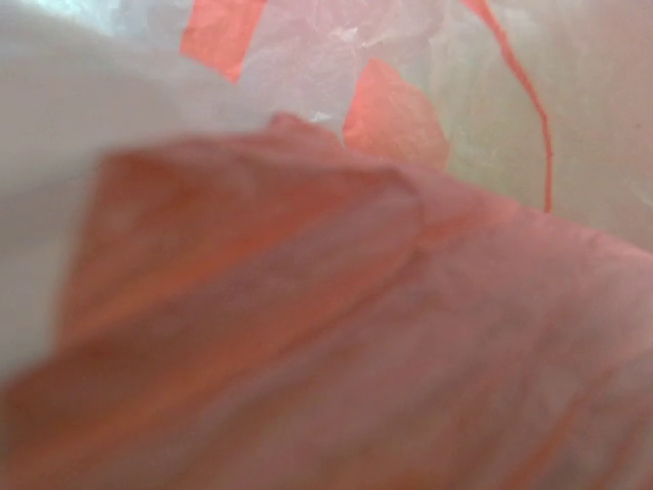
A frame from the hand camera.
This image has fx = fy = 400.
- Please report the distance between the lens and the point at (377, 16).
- 17.2 centimetres
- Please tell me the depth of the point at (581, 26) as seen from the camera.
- 16.6 centimetres
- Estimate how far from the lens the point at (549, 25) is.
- 16.9 centimetres
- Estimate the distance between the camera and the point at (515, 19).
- 17.1 centimetres
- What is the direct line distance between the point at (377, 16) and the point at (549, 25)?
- 7.4 centimetres
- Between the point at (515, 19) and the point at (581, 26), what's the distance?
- 2.6 centimetres
